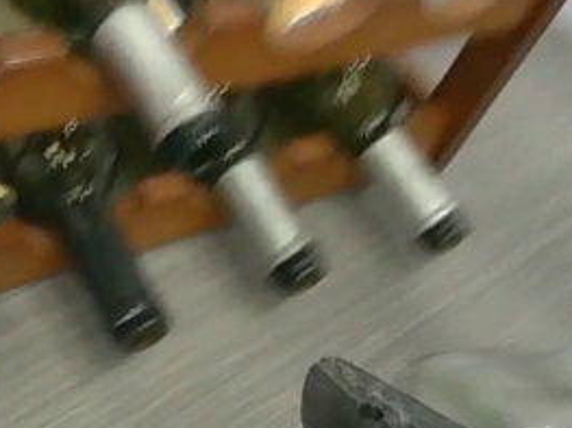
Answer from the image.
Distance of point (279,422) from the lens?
The z-distance from the camera to point (279,422) is 45.5 cm.
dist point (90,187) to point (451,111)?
Measured point to point, point (90,187) and point (451,111) are 24.8 cm apart.
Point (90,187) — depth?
From where the picture was taken, point (90,187) is about 43.0 cm away.
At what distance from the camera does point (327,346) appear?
As far as I can tell, point (327,346) is 49.6 cm from the camera.
